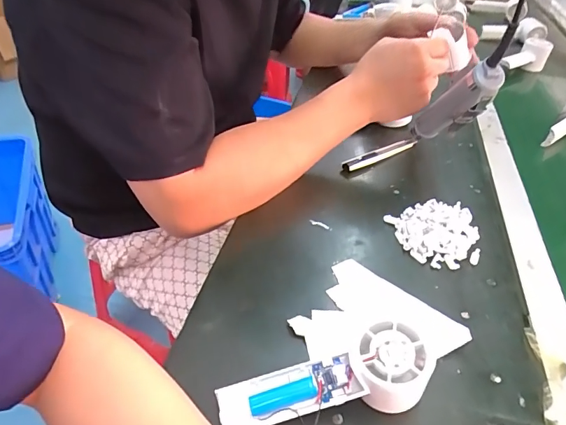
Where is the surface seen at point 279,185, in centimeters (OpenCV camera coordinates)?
(-0.4, -3.1, 46.6)

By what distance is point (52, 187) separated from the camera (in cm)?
63.8

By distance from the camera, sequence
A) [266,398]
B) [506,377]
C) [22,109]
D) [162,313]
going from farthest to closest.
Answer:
[22,109] > [162,313] > [506,377] > [266,398]

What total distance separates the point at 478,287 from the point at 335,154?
0.955 feet

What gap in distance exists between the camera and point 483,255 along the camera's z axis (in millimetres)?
439

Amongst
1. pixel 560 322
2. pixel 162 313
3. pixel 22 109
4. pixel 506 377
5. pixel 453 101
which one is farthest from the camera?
pixel 22 109

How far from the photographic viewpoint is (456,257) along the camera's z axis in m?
0.432

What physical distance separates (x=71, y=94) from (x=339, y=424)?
37.6cm

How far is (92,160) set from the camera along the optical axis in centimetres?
56.1

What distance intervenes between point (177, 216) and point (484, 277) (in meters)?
0.326

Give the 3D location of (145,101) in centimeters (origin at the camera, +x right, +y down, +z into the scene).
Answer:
(-12.8, -10.3, 38.0)

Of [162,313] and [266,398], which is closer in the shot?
[266,398]

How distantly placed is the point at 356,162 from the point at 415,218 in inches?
5.01

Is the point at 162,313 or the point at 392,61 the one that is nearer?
the point at 392,61

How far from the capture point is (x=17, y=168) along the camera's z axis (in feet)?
4.032

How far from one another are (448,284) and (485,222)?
0.114 metres

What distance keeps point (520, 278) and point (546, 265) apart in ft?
0.154

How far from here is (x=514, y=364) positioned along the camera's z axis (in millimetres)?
347

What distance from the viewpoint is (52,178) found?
2.049ft

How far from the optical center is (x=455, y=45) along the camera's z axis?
1.977 ft

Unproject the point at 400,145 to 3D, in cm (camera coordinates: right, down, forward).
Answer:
(17.2, -9.8, 59.8)

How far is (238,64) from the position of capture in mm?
698

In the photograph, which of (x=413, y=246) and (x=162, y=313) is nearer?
(x=413, y=246)
